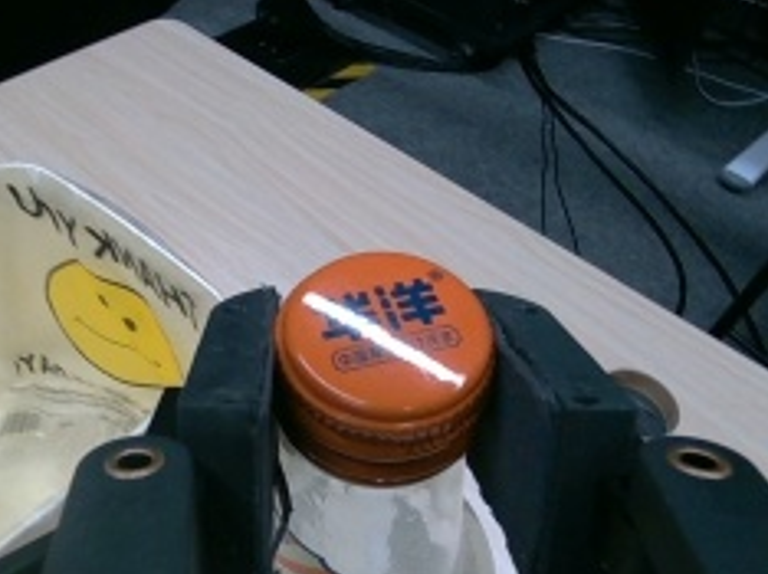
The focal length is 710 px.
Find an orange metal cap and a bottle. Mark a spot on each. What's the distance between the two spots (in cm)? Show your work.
Orange metal cap: at (385, 339), depth: about 8.7 cm
Bottle: at (375, 296), depth: about 9.2 cm
Offset across the image: about 0.5 cm
Depth offset = 9.2 - 8.7 = 0.5 cm
Distance = sqrt(offset across the image^2 + depth offset^2) = sqrt(0.5^2 + 0.5^2) = 0.7 cm
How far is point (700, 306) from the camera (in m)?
1.328
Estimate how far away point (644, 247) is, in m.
1.427
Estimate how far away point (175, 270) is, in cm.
29.2
